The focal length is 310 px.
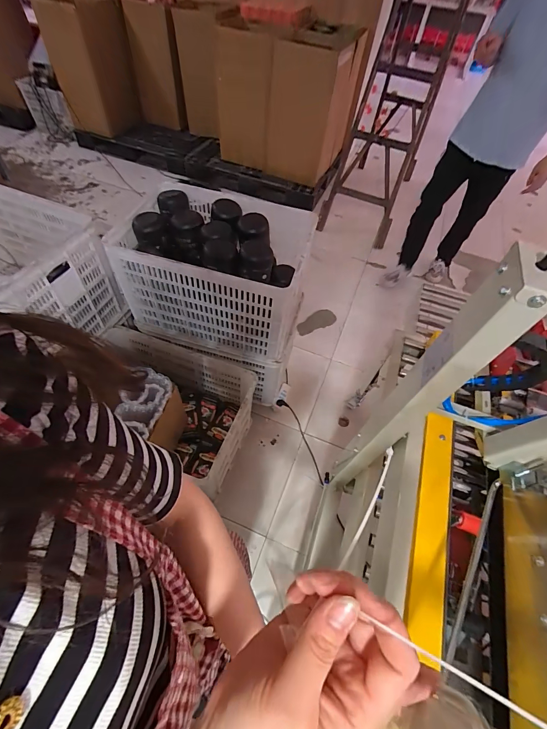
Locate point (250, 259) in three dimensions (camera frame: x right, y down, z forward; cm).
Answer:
(-7.2, -31.5, 95.4)

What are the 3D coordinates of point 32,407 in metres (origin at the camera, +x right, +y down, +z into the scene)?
(-0.132, 0.024, 0.164)

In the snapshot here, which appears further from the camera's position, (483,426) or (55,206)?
(55,206)

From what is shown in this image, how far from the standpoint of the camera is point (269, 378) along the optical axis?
4.036ft

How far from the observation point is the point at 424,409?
0.612 metres

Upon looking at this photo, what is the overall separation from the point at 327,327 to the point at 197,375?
3.120 feet

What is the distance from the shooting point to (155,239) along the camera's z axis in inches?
40.44

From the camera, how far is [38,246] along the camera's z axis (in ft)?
3.665

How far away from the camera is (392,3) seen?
1843mm

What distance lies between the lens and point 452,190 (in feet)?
5.390

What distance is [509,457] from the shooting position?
652mm

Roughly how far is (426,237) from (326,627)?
6.966ft

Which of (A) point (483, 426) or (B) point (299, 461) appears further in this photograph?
(B) point (299, 461)

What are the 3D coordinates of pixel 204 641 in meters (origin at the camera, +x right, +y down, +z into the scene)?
(-0.076, 0.303, 0.321)

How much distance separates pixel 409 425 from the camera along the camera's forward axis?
66.2 centimetres

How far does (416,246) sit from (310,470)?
1.462 meters

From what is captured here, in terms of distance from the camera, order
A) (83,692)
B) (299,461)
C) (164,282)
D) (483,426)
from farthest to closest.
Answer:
(299,461) > (164,282) > (483,426) > (83,692)

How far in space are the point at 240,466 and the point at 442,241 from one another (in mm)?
1820

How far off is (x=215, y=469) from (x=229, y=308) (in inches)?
19.48

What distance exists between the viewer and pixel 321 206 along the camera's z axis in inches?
85.65

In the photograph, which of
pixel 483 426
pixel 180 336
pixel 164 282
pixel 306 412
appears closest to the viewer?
pixel 483 426

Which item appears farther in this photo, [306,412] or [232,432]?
[306,412]

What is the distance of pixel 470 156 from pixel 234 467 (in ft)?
6.016
